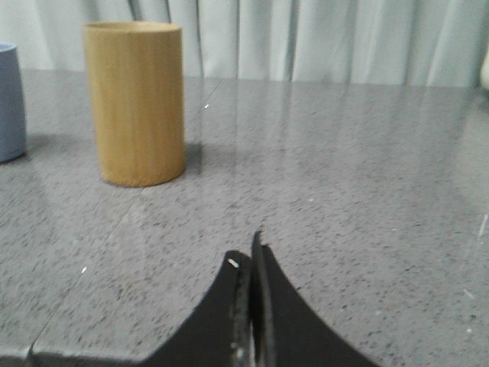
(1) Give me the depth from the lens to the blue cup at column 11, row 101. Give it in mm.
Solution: around 362 millimetres
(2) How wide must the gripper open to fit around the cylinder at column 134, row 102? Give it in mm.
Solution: around 77 millimetres
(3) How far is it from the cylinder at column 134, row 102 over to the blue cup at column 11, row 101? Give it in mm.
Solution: around 145 millimetres
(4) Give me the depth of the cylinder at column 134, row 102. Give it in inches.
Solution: around 12.0 inches
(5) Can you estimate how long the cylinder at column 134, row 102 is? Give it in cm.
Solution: around 15.3 centimetres
